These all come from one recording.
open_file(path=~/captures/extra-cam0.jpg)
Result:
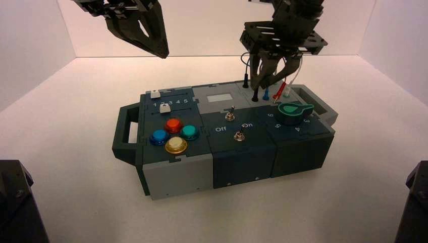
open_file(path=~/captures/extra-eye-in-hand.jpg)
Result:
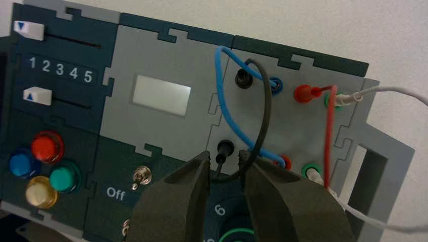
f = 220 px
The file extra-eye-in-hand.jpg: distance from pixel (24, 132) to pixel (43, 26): 4.0 inches
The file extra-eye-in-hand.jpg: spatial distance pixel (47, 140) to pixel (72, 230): 3.7 inches
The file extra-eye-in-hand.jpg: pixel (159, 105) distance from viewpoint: 7.1 inches
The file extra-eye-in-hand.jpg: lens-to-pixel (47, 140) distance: 7.8 inches
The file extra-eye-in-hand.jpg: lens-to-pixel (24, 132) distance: 8.2 inches
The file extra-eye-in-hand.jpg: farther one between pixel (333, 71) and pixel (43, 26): pixel (43, 26)
